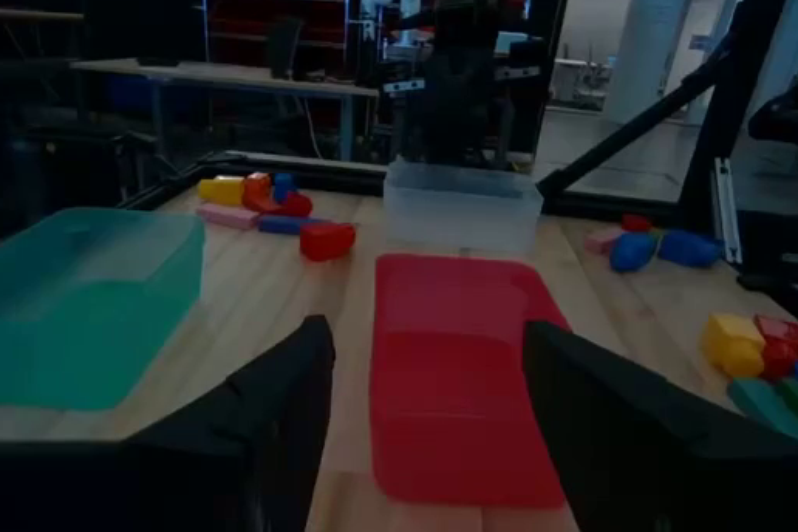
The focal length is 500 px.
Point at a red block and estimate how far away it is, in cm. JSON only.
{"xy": [327, 237], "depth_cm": 52.8}
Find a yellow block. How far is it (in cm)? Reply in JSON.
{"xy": [220, 190], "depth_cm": 65.9}
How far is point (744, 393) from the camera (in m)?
0.35
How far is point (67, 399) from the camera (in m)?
0.30
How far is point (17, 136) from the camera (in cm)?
230.3
